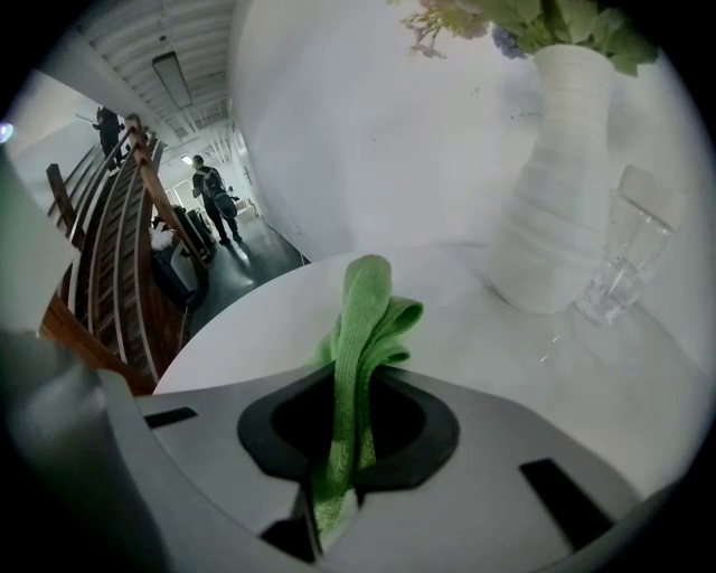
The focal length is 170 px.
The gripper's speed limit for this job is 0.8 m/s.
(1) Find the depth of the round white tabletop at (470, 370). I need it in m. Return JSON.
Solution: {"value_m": 0.10}
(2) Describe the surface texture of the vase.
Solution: The white vase has a ridged surface.
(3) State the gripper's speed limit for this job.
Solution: The gripper's speed limit is 0.8 m/s.
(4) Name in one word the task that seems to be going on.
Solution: Wiping
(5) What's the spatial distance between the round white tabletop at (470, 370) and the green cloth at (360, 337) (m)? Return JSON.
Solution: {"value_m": 0.08}
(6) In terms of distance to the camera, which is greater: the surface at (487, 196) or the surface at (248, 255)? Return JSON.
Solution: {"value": "surface at (248, 255)"}
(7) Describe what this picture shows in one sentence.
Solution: A gripper holds a green cloth over a white table with a vase of flowers on it, while people stand in a hallway and by a wooden railing in the background.
